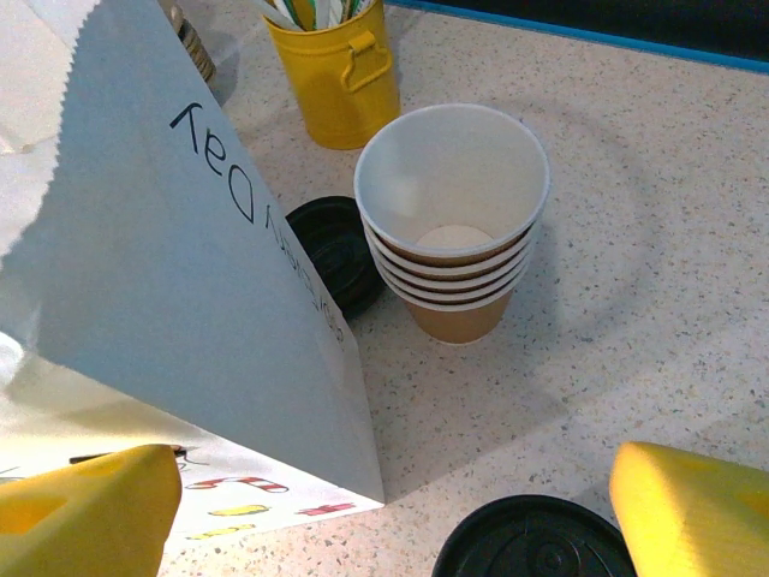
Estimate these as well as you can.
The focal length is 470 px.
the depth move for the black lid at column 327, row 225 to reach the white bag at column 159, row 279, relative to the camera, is closer
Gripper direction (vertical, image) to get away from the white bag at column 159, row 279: down.
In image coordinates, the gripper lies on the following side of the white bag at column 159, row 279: right.
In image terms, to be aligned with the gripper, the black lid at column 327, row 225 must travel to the right.
